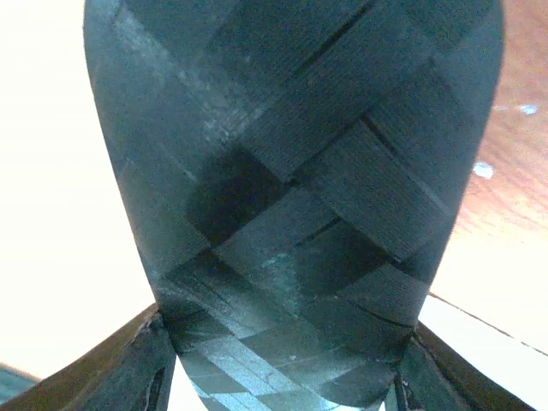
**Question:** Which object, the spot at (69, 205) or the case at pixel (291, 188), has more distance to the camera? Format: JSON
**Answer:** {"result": "spot at (69, 205)"}

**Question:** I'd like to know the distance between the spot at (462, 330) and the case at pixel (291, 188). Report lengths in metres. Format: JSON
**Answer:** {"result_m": 0.120}

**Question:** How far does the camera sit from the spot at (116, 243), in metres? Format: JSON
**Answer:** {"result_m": 0.131}

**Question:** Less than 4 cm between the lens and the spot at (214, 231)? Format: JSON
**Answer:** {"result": false}

